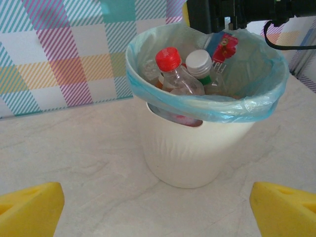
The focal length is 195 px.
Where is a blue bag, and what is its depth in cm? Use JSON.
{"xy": [207, 106], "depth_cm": 24.1}
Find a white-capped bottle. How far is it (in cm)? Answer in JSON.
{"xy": [199, 62], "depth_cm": 31.6}
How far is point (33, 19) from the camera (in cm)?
47.2
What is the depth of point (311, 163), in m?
0.520
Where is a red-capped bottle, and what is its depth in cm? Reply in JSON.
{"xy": [170, 68], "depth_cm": 25.0}
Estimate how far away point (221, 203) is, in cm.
44.8
